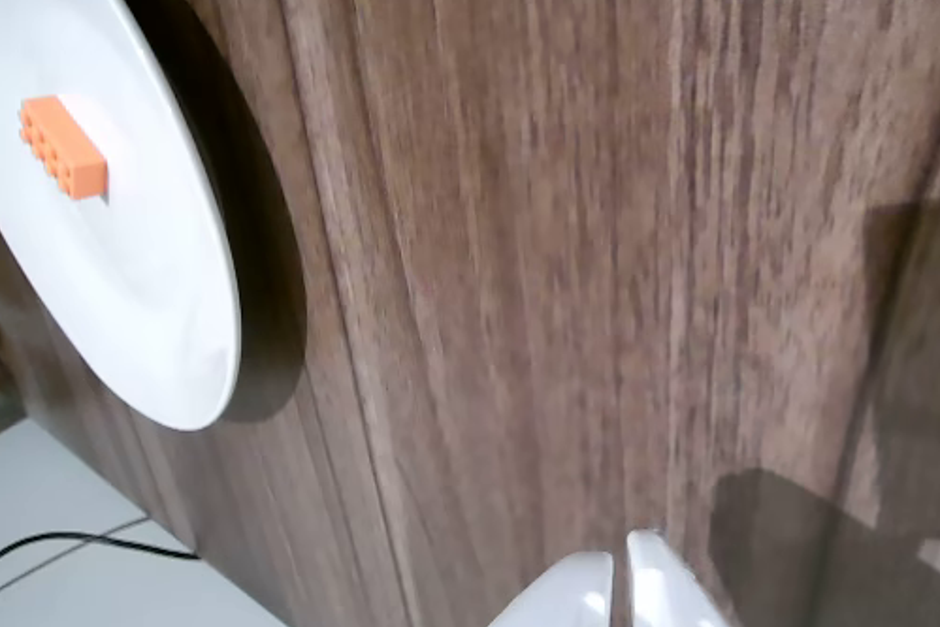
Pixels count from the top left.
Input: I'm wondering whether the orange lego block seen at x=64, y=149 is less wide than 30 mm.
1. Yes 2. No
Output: 1.
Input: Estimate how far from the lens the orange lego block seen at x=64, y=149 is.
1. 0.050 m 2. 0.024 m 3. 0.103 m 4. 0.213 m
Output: 4.
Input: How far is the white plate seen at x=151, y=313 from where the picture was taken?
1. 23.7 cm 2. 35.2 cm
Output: 1.
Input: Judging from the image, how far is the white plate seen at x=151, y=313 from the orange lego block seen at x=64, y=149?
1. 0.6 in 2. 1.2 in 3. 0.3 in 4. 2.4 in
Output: 4.
